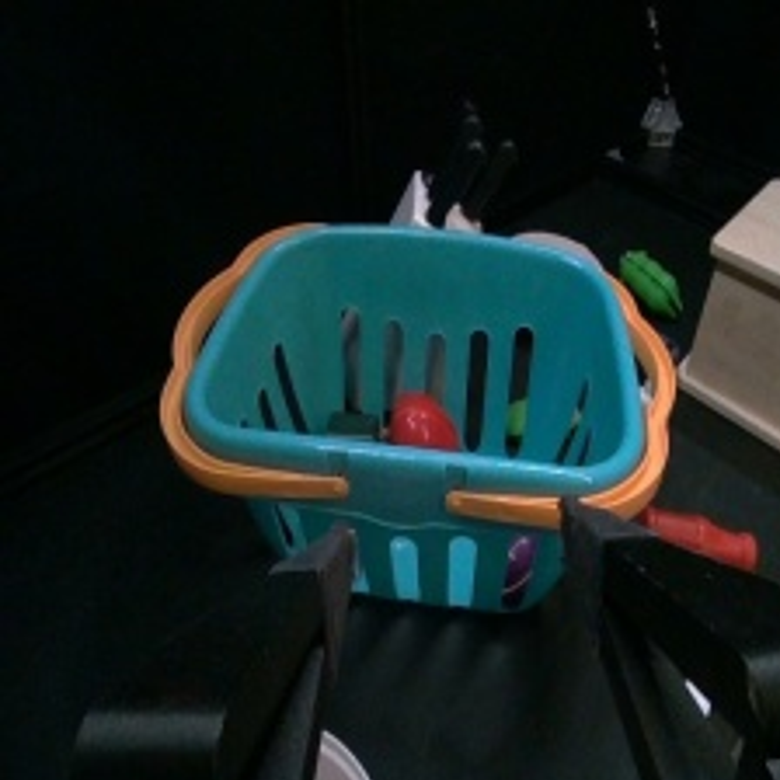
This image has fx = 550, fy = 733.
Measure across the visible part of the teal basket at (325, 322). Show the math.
Physical size: about 22.7 cm
Opposite edges: (185, 395), (643, 436)
Size in the image = sqrt((643 - 185)^2 + (436 - 395)^2) = 460 px
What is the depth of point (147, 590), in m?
0.361
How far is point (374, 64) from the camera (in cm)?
47.8
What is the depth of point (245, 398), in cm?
32.9
